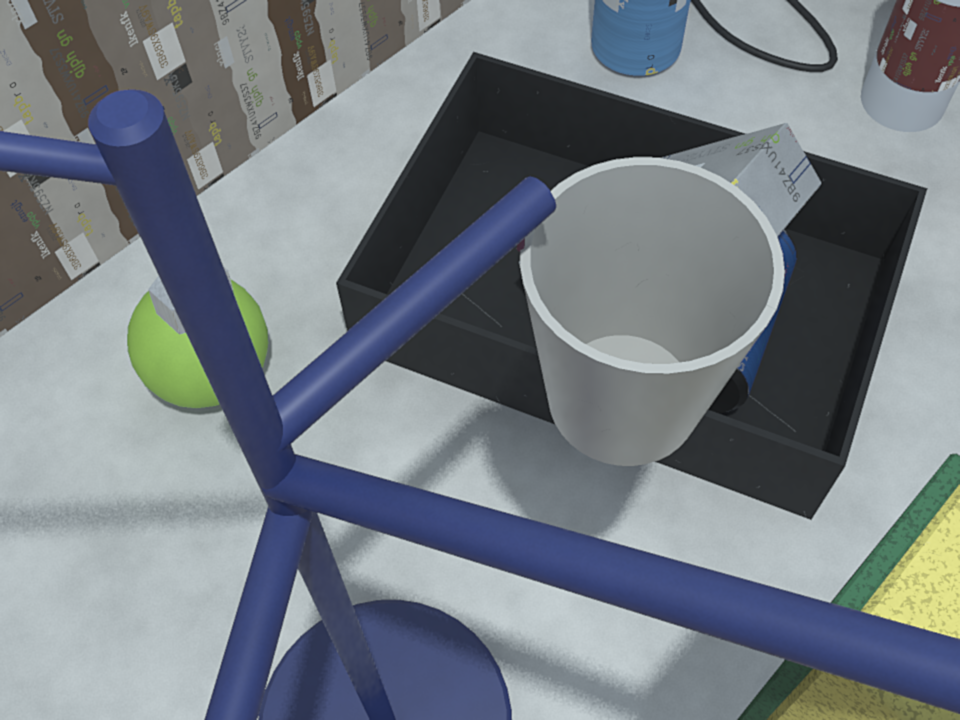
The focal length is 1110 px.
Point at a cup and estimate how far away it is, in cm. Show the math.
Pixel: (646, 301)
Opposite edges: (551, 411), (717, 175)
Size in the image = √((717 - 551)² + (411 - 175)²) = 289 px
Actual size ≈ 9.7 cm
Depth = focal length × actual size / size in the image = 1110 × 9.7 / 289 = 37.3 cm
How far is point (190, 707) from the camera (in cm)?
60.2
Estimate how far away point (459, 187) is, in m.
0.773
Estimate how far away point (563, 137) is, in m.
0.766
